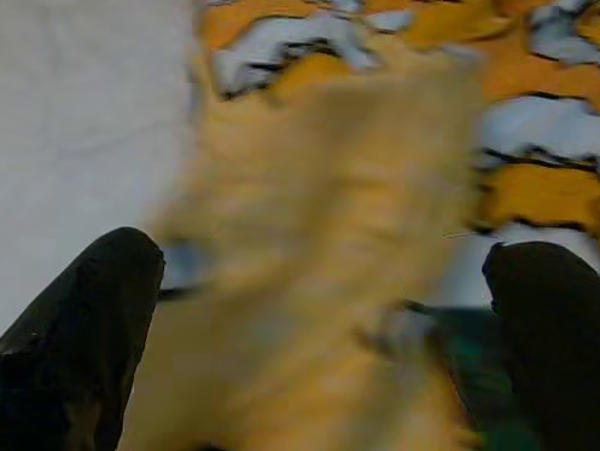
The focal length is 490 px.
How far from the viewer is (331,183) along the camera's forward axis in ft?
0.787

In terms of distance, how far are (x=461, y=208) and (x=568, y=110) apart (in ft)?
0.481

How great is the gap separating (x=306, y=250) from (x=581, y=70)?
0.312m

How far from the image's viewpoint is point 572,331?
0.075 metres

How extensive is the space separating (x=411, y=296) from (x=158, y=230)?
120 millimetres

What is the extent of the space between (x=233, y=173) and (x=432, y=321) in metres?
0.129

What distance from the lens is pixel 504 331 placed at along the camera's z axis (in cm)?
9.5

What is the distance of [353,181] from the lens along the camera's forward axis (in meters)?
0.242

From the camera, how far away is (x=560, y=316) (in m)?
0.078

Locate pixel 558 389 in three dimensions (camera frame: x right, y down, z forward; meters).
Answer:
(0.040, 0.026, 0.077)

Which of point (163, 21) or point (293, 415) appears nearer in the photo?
point (293, 415)

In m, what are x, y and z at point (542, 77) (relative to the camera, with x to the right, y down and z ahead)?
(0.194, -0.118, 0.387)

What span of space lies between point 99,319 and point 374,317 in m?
0.165

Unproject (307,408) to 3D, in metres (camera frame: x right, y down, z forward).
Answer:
(0.003, 0.077, 0.207)

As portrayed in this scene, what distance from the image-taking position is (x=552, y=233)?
0.923 ft

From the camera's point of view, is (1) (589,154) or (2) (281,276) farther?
(1) (589,154)

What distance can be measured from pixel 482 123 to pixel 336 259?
0.191 m

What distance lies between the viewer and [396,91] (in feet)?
0.820

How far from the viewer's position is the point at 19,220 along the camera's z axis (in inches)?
14.32

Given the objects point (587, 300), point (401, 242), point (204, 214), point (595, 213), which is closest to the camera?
point (587, 300)

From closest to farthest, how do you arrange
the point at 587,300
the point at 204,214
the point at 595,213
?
the point at 587,300, the point at 204,214, the point at 595,213

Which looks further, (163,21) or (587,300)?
(163,21)

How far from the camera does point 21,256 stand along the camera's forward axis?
1.109ft
